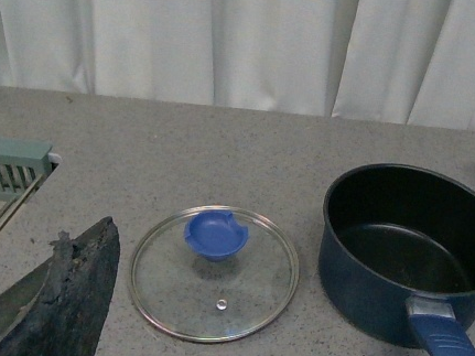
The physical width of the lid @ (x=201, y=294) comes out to 16.5 centimeters.
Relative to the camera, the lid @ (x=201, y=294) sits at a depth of 41.7 centimeters.
